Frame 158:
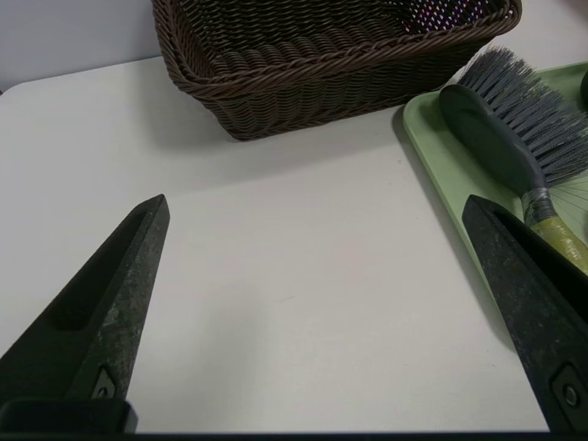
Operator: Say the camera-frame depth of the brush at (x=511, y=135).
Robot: Approximately 32.0 cm
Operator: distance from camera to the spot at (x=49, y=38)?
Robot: Approximately 42.5 cm
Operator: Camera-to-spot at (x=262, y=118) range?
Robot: Approximately 36.0 cm
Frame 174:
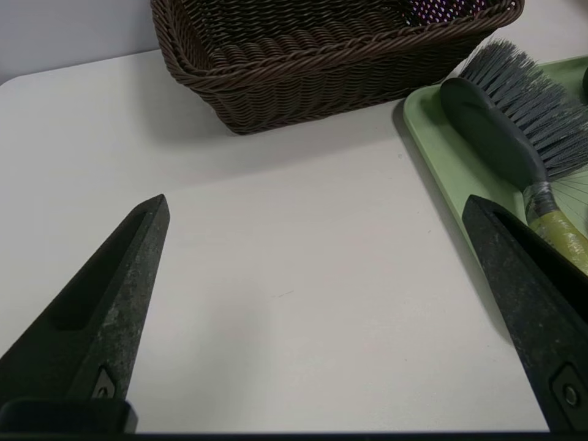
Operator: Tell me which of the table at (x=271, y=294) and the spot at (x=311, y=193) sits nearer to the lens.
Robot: The table at (x=271, y=294)
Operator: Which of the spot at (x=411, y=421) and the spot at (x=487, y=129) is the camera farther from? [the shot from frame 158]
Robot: The spot at (x=487, y=129)
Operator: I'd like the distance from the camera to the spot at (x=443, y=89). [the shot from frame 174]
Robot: Approximately 37.5 cm
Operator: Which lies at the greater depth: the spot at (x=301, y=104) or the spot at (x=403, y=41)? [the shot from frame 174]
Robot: The spot at (x=301, y=104)
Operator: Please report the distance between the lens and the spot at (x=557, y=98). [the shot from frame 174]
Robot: Approximately 32.8 cm
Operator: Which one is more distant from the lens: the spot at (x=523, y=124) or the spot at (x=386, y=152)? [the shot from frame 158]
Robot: The spot at (x=386, y=152)
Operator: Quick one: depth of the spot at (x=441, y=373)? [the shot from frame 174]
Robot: Approximately 27.1 cm
